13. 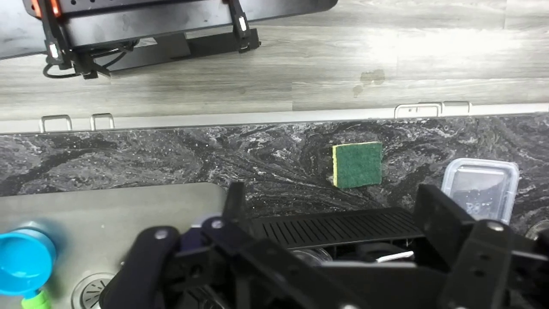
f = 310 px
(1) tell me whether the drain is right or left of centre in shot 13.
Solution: left
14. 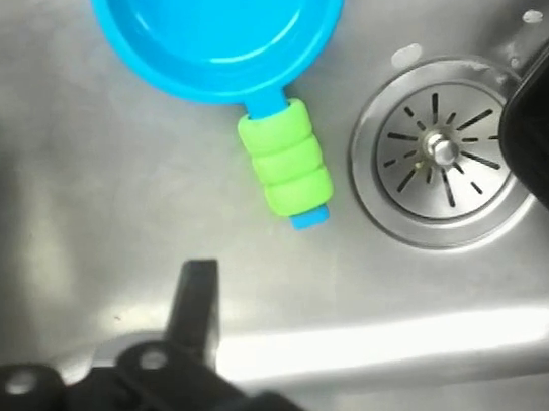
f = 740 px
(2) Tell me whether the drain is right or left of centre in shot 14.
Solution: right
